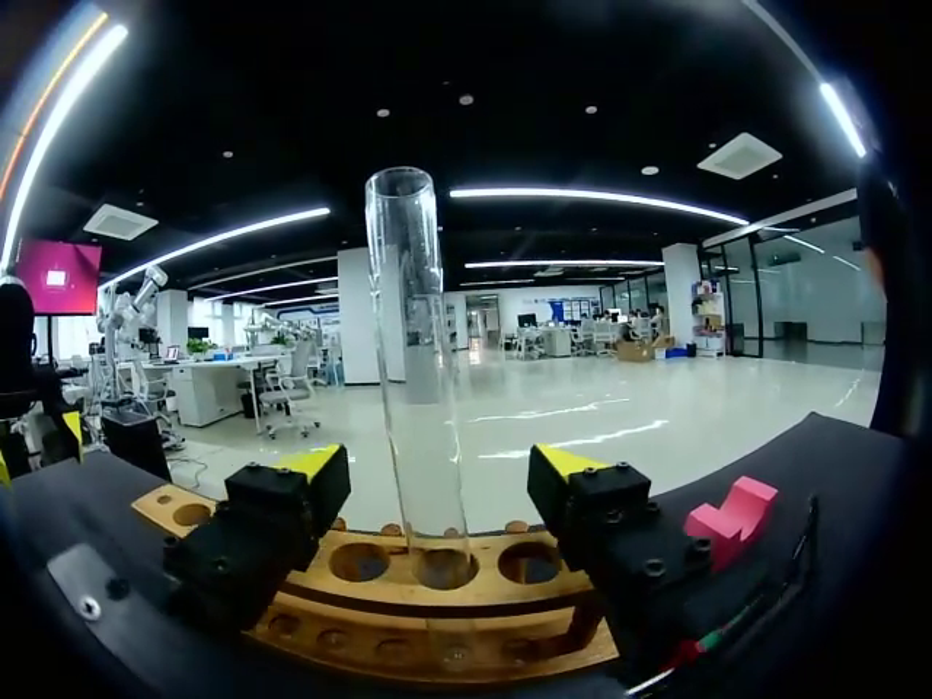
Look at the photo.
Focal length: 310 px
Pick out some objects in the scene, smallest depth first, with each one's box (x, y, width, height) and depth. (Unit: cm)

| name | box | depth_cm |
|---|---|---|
| white office chair | [258, 339, 62, 99] | 268.6 |
| white desk | [143, 355, 140, 79] | 271.1 |
| green potted plant | [186, 338, 31, 23] | 306.4 |
| cardboard box | [616, 341, 38, 22] | 519.8 |
| white office chair | [593, 322, 23, 35] | 587.1 |
| white office chair | [517, 328, 28, 32] | 603.4 |
| white desk | [540, 326, 32, 31] | 605.9 |
| white office chair | [571, 328, 23, 29] | 606.1 |

